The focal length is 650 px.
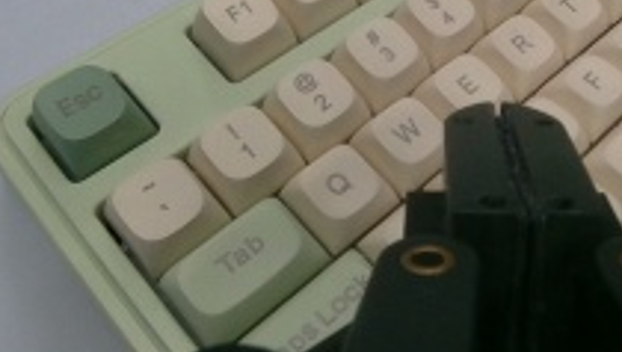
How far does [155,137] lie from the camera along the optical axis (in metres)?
0.144

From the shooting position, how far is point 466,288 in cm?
6.2

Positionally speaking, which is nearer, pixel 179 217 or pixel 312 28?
pixel 179 217

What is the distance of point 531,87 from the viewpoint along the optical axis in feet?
0.474

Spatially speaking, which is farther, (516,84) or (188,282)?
(516,84)

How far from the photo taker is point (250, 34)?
14.6cm

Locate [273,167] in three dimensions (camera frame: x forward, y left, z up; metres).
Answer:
(0.133, 0.007, 0.002)

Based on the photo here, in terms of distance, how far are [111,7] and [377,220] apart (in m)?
0.118

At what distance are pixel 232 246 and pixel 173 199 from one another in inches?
0.58

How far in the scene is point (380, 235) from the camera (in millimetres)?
128

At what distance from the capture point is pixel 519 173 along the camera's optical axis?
0.255 ft

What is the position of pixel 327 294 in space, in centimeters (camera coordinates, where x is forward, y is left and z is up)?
(12.3, -0.4, -2.2)

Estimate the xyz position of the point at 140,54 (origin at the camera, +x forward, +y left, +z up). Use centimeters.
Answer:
(15.4, 3.8, 2.8)

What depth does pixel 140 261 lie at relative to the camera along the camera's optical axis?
131 millimetres

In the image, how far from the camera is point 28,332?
15.6 centimetres

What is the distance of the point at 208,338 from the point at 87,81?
58 millimetres

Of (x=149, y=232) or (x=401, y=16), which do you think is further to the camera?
(x=401, y=16)

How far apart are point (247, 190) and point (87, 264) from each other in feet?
0.106

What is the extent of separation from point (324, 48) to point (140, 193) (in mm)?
53

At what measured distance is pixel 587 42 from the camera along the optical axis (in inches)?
5.91

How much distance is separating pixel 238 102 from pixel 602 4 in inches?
3.72
